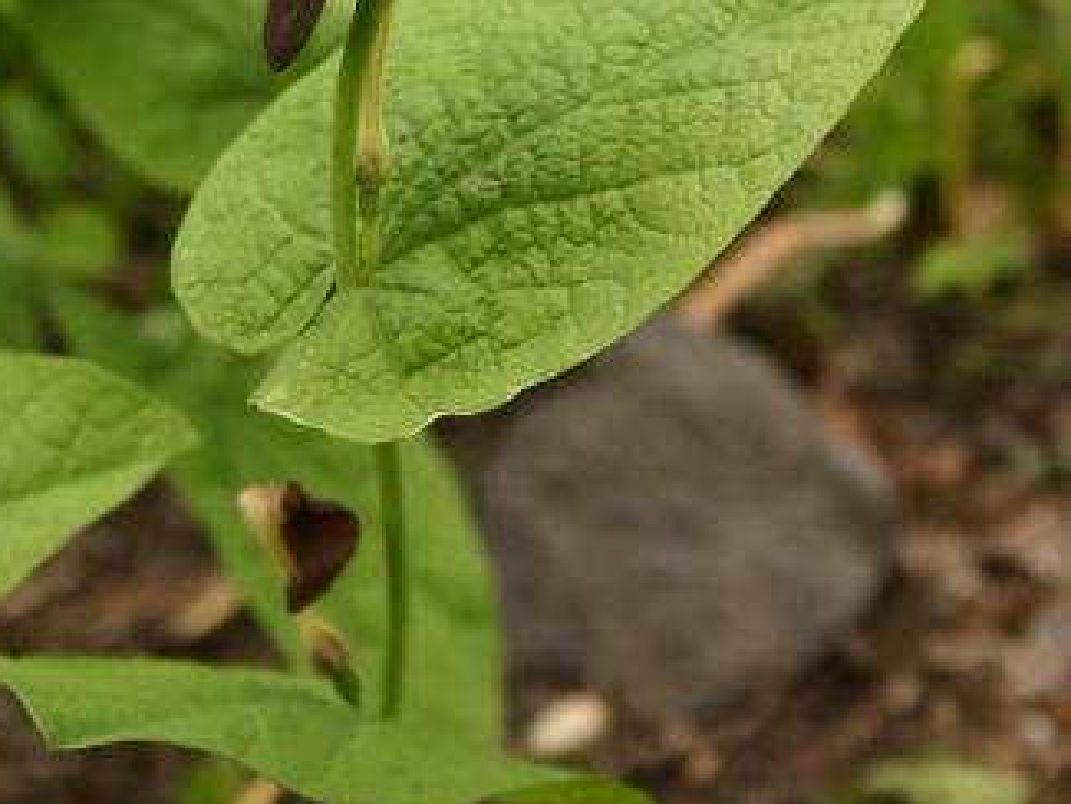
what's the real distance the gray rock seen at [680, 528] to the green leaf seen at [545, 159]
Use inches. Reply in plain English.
Taking depth into account, the gray rock seen at [680, 528] and the green leaf seen at [545, 159] are 6.0 inches apart.
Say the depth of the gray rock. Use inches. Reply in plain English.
Relative to the camera, the gray rock sits at a depth of 17.0 inches.
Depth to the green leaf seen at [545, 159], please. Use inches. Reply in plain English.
Measured from the camera, the green leaf seen at [545, 159] is 11.3 inches away.
